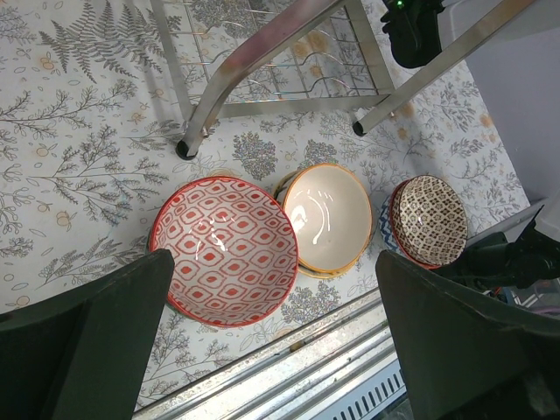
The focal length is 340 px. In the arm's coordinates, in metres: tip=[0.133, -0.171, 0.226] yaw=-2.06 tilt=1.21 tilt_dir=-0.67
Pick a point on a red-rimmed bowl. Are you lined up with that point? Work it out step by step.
Red-rimmed bowl: at (228, 235)
Going straight down, the gripper lands at: (196, 286)
Gap right in the image: about 0.027 m
Gap up in the image: about 0.047 m
Image right, in the arm's axes = (cos(yaw), sin(yaw)) = (cos(-2.06), sin(-2.06)) = (-0.470, -0.883)
Image up, in the arm's axes = (-sin(yaw), cos(yaw)) = (0.883, -0.470)
Move = gap right * image right + gap up * image up = 0.027 * (-0.470, -0.883) + 0.047 * (0.883, -0.470) = (0.029, -0.046) m
Goal = tip + move = (0.133, -0.171) + (0.029, -0.046) = (0.162, -0.217) m
Distance to move = sqrt(0.029^2 + (-0.046)^2) = 0.054 m
Lined up (within 0.02 m)? 0.054 >= 0.02, so no
